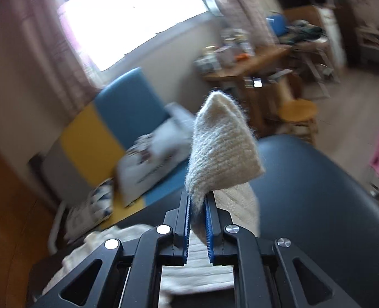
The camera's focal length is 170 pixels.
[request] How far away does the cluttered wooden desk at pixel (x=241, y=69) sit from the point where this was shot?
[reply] Around 82.1 cm.
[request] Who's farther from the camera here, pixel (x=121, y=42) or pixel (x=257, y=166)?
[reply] The farther one is pixel (x=121, y=42).
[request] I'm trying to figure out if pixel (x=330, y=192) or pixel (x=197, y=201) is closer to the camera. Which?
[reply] Pixel (x=197, y=201) is closer.
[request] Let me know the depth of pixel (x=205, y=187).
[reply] It's about 11.2 cm away.
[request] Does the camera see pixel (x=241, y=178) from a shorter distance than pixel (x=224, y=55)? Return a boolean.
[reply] true
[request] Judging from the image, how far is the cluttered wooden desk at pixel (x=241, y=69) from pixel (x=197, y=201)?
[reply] About 91.8 cm apart.
